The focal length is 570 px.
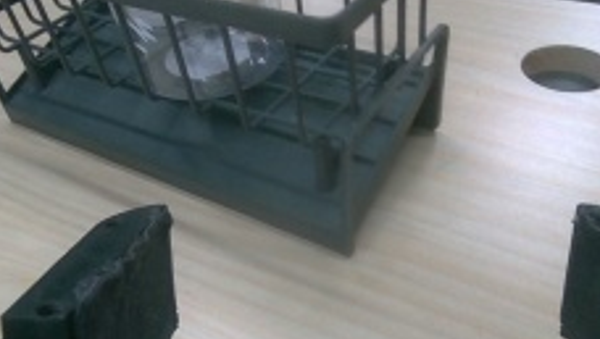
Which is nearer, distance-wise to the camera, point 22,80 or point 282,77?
point 282,77

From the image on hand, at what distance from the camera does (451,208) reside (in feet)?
0.820

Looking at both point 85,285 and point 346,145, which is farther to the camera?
point 346,145

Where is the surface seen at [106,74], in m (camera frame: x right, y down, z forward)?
(-0.101, -0.049, 0.305)

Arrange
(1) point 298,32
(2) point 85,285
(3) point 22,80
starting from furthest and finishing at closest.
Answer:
(3) point 22,80 → (1) point 298,32 → (2) point 85,285

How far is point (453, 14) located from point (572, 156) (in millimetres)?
153

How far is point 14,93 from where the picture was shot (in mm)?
335

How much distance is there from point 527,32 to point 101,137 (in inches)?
10.17

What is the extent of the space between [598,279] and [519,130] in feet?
0.692

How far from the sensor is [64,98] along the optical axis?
0.321 m

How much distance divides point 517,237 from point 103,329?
0.651 feet

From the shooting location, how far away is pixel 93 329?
0.224 feet

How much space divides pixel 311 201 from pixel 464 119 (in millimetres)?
106

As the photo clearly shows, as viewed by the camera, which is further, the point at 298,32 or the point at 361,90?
the point at 361,90

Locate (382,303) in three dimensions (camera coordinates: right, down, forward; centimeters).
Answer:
(3.2, 5.2, 21.7)

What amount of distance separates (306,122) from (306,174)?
0.088 feet

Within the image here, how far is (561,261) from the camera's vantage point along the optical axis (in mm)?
222

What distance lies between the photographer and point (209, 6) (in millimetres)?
193

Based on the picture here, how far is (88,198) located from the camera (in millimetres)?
284

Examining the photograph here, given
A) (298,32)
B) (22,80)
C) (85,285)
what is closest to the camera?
(85,285)

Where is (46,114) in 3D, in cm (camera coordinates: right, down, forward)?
(-13.9, -3.0, 31.8)

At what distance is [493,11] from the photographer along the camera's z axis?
380 mm

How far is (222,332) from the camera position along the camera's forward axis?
216 mm
